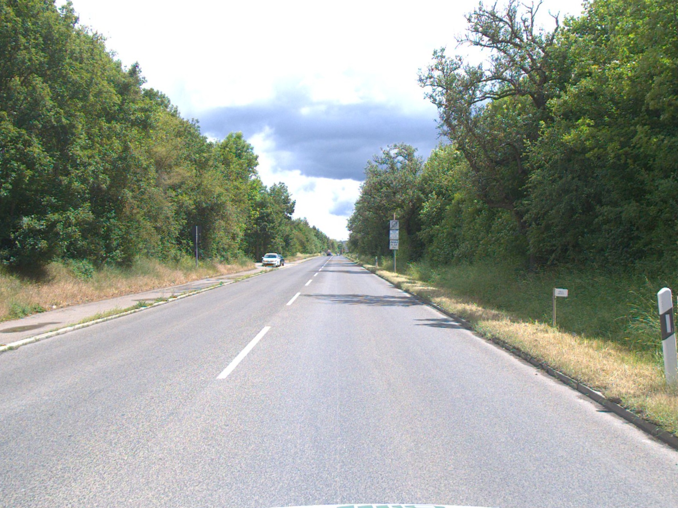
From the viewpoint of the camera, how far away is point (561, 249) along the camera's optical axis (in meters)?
20.5

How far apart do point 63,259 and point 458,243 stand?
930 inches

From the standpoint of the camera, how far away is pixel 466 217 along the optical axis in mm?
39543

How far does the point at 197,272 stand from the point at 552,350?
33.3 m

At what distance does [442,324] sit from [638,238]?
647cm

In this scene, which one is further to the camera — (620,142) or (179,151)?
(179,151)

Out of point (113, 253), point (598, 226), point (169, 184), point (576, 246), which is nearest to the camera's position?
point (598, 226)

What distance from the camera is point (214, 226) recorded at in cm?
5088

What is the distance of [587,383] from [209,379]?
4.50m

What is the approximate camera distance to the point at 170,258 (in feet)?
129

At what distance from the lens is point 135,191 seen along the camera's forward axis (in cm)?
3101

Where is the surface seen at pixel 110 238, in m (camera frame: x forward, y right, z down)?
(29.84, -9.85, -0.66)

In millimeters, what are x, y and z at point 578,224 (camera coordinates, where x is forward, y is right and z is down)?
(19730, 6919, -831)

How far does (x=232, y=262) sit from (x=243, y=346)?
48559mm

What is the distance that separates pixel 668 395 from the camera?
6.51 meters

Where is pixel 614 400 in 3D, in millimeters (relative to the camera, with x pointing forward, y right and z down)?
(7082, 2859, 1455)

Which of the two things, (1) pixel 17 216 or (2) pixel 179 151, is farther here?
(2) pixel 179 151

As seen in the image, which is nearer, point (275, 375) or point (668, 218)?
point (275, 375)

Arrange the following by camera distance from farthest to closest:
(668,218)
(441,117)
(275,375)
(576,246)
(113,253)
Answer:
1. (113,253)
2. (441,117)
3. (576,246)
4. (668,218)
5. (275,375)

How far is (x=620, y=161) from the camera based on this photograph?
55.2 ft

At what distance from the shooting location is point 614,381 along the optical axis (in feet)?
24.7

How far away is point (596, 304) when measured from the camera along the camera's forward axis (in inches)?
579

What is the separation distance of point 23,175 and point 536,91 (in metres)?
15.5
